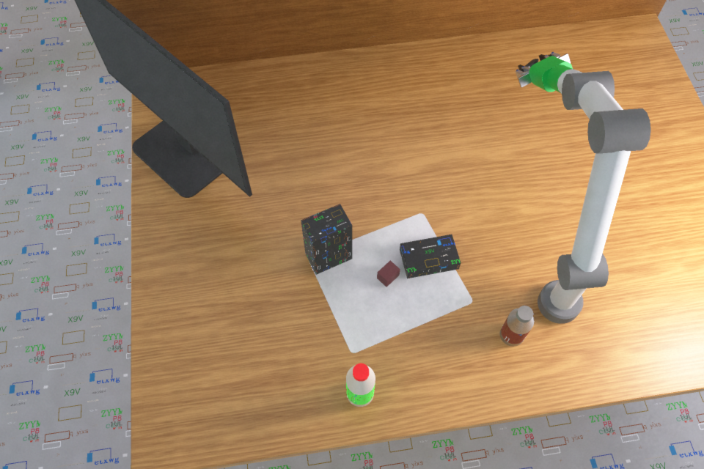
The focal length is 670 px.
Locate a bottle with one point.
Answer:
(517, 326)

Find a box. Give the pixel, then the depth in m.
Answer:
(430, 256), 1.431 m

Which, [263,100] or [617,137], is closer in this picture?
[617,137]

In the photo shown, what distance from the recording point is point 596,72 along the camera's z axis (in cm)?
121.9

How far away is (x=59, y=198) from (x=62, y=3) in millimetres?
1008

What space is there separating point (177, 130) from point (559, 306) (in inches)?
35.86

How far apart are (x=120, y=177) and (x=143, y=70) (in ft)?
3.787

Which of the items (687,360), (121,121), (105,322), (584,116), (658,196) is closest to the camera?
(687,360)

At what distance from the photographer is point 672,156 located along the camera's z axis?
1594mm

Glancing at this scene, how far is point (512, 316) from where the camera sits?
1298mm

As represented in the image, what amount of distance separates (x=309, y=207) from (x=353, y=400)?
46.5 centimetres

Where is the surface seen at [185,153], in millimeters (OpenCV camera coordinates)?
(-396, -193, 1587)

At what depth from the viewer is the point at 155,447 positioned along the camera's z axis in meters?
1.274

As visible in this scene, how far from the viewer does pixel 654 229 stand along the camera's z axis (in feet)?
4.919

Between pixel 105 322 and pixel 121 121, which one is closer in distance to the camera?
pixel 105 322

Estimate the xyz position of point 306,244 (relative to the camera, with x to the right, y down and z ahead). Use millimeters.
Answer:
(-94, 21, 1390)

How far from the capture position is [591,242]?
3.894ft

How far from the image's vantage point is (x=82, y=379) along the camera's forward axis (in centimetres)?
209.2

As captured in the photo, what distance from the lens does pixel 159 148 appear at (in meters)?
1.594
